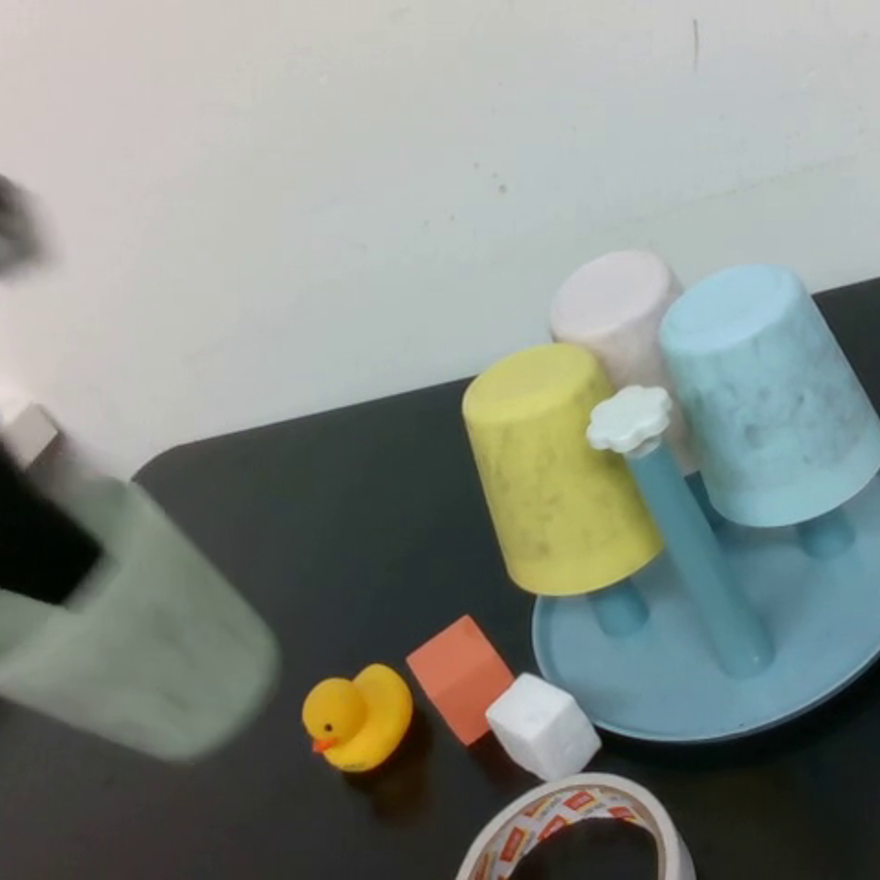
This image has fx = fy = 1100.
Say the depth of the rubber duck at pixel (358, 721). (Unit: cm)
46.4 centimeters.
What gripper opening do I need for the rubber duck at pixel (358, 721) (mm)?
44 millimeters.
